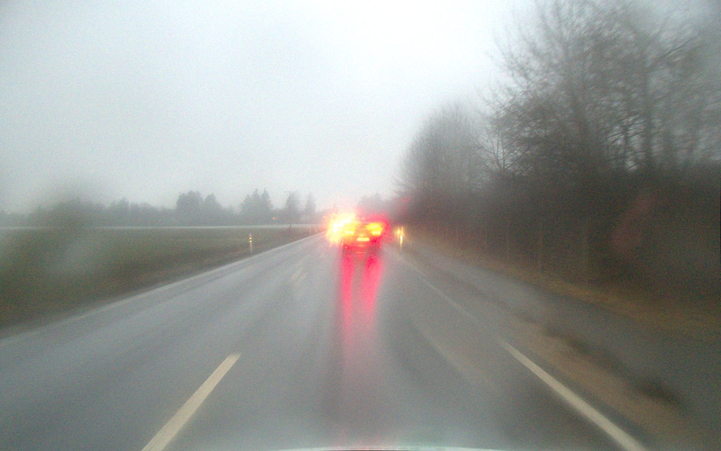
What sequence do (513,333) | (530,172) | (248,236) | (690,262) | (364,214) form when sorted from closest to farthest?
(513,333) < (690,262) < (530,172) < (364,214) < (248,236)

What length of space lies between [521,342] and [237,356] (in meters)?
3.76

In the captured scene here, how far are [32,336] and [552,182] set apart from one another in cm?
1979

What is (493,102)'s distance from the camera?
2909cm

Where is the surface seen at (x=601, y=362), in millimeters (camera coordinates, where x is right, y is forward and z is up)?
(2860, 7370, -1630)

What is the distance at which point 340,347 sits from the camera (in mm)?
7412

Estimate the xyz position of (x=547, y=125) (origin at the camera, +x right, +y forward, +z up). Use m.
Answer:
(5.67, 18.99, 2.86)

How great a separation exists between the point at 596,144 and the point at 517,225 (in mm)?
12256

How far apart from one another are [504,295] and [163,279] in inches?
425

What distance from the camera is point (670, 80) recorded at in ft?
55.5

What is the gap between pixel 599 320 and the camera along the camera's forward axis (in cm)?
1100

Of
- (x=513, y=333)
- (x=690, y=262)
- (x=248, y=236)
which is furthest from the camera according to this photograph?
(x=248, y=236)

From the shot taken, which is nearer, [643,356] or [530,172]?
[643,356]

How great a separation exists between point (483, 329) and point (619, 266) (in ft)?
44.0

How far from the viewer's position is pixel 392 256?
24433 millimetres

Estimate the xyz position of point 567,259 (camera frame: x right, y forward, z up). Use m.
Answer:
(7.38, 22.18, -1.30)

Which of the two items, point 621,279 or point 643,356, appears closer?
point 643,356

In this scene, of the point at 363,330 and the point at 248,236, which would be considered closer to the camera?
the point at 363,330

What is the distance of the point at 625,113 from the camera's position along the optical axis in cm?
1780

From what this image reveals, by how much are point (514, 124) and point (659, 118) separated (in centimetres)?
405

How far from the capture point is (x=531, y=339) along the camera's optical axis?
880 cm

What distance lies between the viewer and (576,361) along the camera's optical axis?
7.46 m

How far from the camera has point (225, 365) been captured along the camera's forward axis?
21.2 feet
